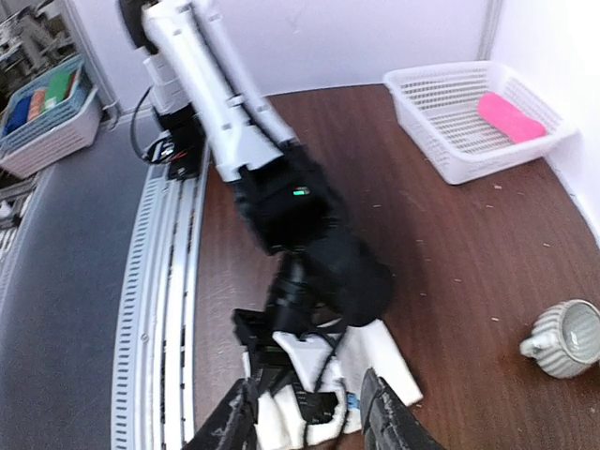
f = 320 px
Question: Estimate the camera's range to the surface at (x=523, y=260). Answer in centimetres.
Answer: approx. 41.6 centimetres

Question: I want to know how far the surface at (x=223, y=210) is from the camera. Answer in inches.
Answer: approx. 20.3 inches

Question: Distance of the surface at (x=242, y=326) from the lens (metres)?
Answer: approx. 0.303 metres

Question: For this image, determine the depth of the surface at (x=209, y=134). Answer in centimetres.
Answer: approx. 25.5 centimetres

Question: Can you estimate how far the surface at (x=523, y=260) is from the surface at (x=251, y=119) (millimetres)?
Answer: approx. 444 millimetres

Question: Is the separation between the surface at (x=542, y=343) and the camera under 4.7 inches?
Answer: no

